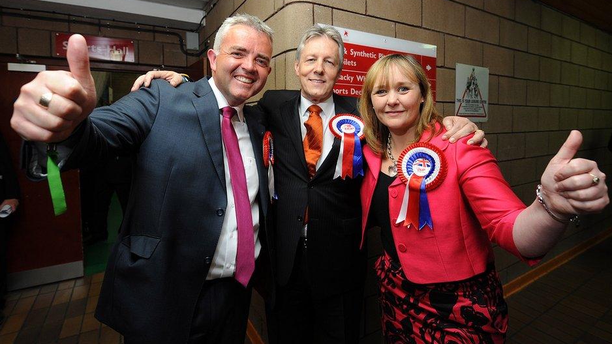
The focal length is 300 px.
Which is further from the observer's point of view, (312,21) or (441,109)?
(441,109)

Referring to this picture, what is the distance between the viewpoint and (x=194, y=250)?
1.02m

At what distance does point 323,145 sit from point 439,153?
0.48 m

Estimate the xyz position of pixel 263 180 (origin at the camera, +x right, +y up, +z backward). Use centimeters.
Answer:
(-17, -3, -119)

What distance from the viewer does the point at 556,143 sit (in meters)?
3.30

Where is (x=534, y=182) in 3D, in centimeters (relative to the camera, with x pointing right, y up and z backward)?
(231, -10, -304)

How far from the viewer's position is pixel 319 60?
4.26ft

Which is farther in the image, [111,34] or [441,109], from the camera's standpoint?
[111,34]

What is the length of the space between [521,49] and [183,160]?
317 cm

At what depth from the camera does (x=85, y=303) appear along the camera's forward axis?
104 inches

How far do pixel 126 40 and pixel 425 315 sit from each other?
3516 mm

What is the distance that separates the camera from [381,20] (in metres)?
1.85

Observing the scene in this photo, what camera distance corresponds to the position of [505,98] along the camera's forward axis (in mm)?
2692

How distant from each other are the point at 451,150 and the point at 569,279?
3.22 meters

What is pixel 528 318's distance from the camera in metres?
2.44

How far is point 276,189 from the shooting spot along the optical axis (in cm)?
134

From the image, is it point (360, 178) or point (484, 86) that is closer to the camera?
point (360, 178)

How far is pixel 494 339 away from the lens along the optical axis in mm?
1014

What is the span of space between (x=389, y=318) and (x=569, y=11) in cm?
386

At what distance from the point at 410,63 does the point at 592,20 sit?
4020 mm

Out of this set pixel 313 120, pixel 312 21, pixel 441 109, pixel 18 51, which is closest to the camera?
pixel 313 120

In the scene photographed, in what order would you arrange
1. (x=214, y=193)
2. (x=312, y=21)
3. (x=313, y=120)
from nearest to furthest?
(x=214, y=193), (x=313, y=120), (x=312, y=21)

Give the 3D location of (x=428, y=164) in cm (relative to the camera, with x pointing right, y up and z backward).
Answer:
(42, 3, -102)
